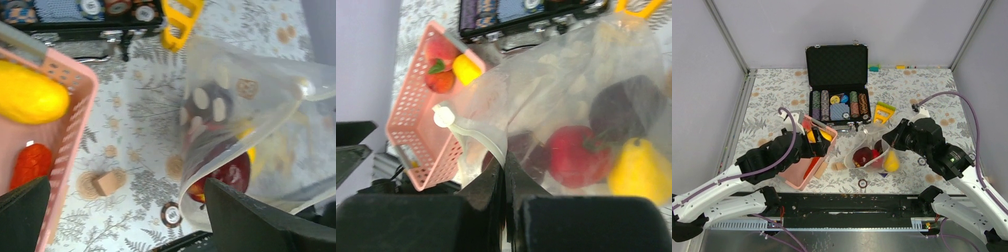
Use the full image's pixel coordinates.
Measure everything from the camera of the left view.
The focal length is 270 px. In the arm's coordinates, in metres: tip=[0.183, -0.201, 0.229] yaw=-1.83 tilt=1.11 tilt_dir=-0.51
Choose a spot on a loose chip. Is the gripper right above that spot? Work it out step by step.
Loose chip: pixel (171, 214)
Spot straight below the gripper: (54, 191)
Error right in the image ≈ 0.180 m
Error up in the image ≈ -0.034 m
Image right, in the arm's axes = (cos(yaw), sin(yaw)) = (cos(-1.83), sin(-1.83)) = (-0.256, -0.967)
Image up, in the arm's axes = (-sin(yaw), cos(yaw)) = (0.967, -0.256)
Move = error right × image right + error up × image up = 0.180 × (-0.256, -0.967) + (-0.034) × (0.967, -0.256) = (-0.079, -0.165) m
Target = tip + move = (0.183, -0.201) + (-0.079, -0.165) = (0.104, -0.366) m
Length of the move = √((-0.079)² + (-0.165)²) = 0.183 m
Lined up (within 0.02 m)? 0.183 ≥ 0.02, so no
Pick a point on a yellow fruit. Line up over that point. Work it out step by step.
Yellow fruit: pixel (12, 92)
Spot straight below the gripper: (54, 191)
Error right in the image ≈ -0.060 m
Error up in the image ≈ 0.105 m
Image right, in the arm's axes = (cos(yaw), sin(yaw)) = (cos(-1.83), sin(-1.83)) = (-0.256, -0.967)
Image up, in the arm's axes = (-sin(yaw), cos(yaw)) = (0.967, -0.256)
Move = error right × image right + error up × image up = -0.060 × (-0.256, -0.967) + 0.105 × (0.967, -0.256) = (0.117, 0.031) m
Target = tip + move = (0.183, -0.201) + (0.117, 0.031) = (0.300, -0.170) m
Length of the move = √(0.117² + 0.031²) = 0.121 m
Lined up to begin with (within 0.02 m)? 0.121 ≥ 0.02, so no
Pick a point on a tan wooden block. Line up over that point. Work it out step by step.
Tan wooden block: pixel (108, 182)
Spot straight below the gripper: (54, 191)
Error right in the image ≈ 0.065 m
Error up in the image ≈ 0.012 m
Image right, in the arm's axes = (cos(yaw), sin(yaw)) = (cos(-1.83), sin(-1.83)) = (-0.256, -0.967)
Image up, in the arm's axes = (-sin(yaw), cos(yaw)) = (0.967, -0.256)
Move = error right × image right + error up × image up = 0.065 × (-0.256, -0.967) + 0.012 × (0.967, -0.256) = (-0.005, -0.066) m
Target = tip + move = (0.183, -0.201) + (-0.005, -0.066) = (0.178, -0.267) m
Length of the move = √((-0.005)² + (-0.066)²) = 0.066 m
Lined up to begin with (within 0.02 m)? 0.066 ≥ 0.02, so no
